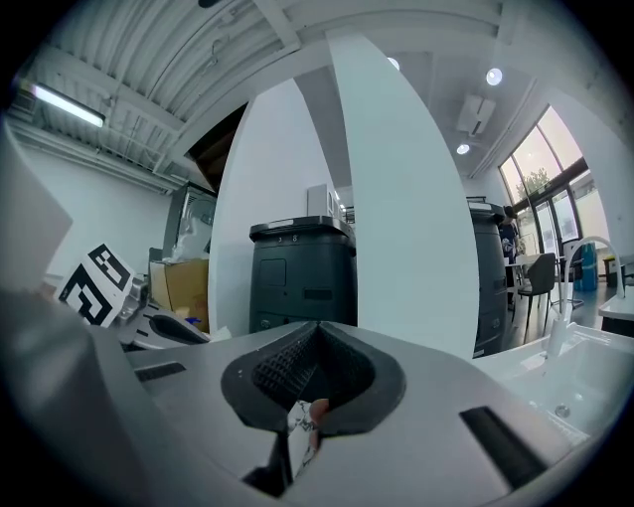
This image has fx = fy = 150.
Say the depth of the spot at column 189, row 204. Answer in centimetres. 126.0 cm
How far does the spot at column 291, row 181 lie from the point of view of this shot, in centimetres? 154.8 cm
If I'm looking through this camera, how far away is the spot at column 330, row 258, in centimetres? 64.0 cm
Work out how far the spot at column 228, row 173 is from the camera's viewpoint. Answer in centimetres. 82.8 cm
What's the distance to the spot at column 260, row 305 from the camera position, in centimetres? 70.3 cm
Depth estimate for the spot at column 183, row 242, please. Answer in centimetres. 120.2 cm
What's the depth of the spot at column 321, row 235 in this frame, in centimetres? 65.5 cm
